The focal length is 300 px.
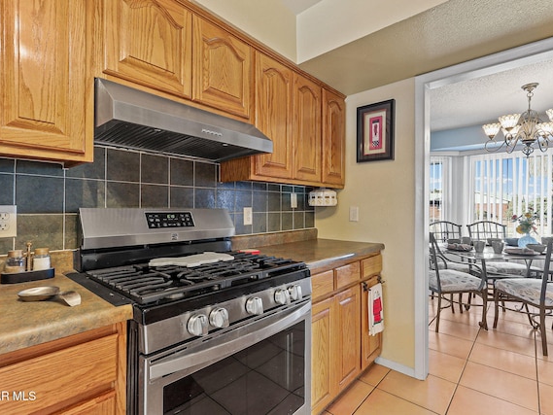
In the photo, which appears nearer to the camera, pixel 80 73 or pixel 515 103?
pixel 80 73

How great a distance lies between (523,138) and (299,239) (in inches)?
104

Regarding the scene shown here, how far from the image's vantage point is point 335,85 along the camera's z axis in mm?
2222

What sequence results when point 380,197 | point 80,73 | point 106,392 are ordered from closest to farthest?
point 106,392 < point 80,73 < point 380,197

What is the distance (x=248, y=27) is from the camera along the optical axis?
1616 mm

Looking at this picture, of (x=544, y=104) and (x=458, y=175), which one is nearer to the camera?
(x=544, y=104)

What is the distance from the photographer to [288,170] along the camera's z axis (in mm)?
1906

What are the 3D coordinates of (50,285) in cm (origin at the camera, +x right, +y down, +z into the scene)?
(-81, 28, 108)

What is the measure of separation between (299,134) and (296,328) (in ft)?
4.02

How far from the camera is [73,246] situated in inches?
51.3

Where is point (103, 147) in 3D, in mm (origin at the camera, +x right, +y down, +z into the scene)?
(-798, -279, 1383)

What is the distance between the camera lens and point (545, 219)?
4278 mm

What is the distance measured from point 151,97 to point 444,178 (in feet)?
16.7

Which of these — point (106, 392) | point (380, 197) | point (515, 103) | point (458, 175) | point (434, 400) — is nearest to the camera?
point (106, 392)

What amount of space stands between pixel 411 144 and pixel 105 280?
198 cm

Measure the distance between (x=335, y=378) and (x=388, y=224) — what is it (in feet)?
3.61

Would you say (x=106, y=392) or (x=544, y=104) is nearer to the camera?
(x=106, y=392)

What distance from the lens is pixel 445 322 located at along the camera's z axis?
3.05 m

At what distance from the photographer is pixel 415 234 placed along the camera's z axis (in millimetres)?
2052

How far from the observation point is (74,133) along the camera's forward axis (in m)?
1.06

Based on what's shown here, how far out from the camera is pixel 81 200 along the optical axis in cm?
133

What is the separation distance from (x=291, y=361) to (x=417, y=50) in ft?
5.95

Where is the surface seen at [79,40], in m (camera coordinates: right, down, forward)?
(-0.70, -0.60, 1.07)
